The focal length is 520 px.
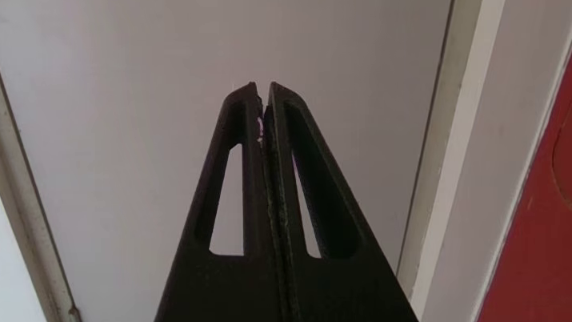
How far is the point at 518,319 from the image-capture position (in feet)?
2.467

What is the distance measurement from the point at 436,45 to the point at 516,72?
0.089 metres

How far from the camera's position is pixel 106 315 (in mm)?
808

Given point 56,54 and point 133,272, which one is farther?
point 133,272

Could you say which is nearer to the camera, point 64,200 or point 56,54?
point 56,54

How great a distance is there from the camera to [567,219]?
633 mm

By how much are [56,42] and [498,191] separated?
57.2 cm

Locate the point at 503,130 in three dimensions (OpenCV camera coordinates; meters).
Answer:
(0.253, -0.038, 0.656)

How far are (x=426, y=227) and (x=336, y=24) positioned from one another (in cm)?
34.8

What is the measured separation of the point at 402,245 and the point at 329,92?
0.983ft

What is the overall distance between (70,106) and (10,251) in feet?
0.762

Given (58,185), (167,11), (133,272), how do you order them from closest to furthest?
(167,11) < (58,185) < (133,272)

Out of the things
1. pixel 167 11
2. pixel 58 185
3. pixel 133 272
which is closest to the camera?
pixel 167 11

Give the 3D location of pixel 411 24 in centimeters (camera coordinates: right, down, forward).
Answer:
(13.7, -15.3, 59.8)

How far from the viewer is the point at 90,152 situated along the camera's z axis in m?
0.625

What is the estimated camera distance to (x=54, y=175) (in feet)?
2.084

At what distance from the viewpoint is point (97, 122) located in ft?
1.973

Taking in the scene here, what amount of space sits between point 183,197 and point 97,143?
5.41 inches

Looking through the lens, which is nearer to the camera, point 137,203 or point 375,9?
point 375,9

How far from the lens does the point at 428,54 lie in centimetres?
62.4

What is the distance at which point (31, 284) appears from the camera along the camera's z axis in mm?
706

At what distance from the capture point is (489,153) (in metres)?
0.676

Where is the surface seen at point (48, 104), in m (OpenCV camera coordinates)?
(-0.277, -0.065, 0.575)
